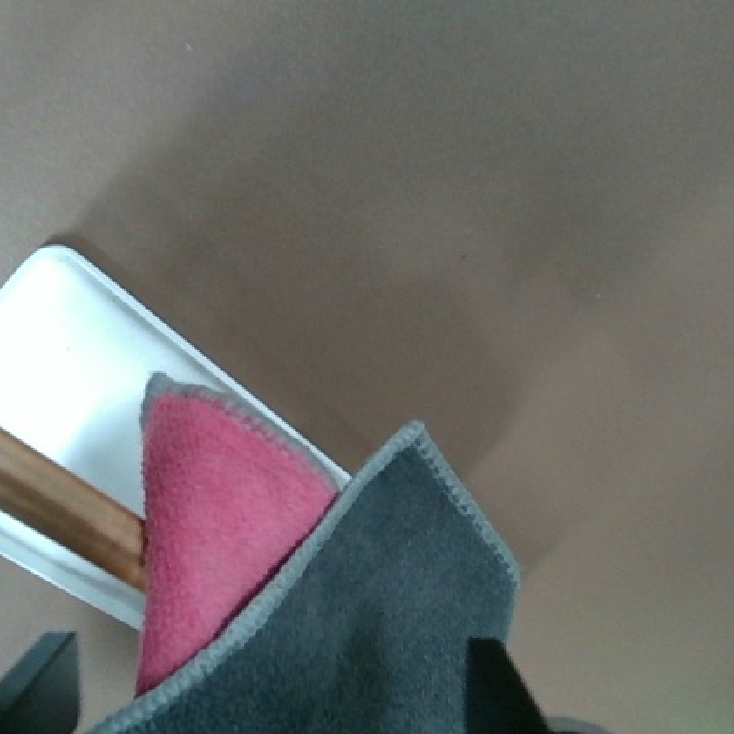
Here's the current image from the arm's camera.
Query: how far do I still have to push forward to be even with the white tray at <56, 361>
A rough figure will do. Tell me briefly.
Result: It's 71 mm.
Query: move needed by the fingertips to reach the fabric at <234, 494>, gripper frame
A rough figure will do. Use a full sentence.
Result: That's 8 mm to the left, 46 mm up and 5 mm back.
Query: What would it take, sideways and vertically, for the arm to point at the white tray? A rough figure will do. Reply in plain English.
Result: 77 mm to the left and 77 mm up to line up with the white tray.
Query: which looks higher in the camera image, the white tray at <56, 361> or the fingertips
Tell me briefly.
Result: In the camera image, the white tray at <56, 361> appears higher than the fingertips.
